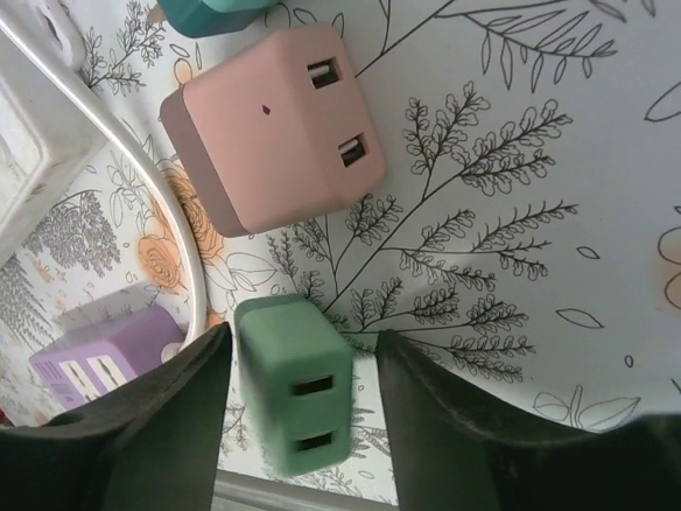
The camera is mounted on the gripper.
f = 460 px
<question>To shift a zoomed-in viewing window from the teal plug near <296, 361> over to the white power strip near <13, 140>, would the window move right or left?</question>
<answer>left</answer>
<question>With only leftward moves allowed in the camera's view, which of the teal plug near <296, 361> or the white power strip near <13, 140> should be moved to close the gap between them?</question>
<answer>the teal plug</answer>
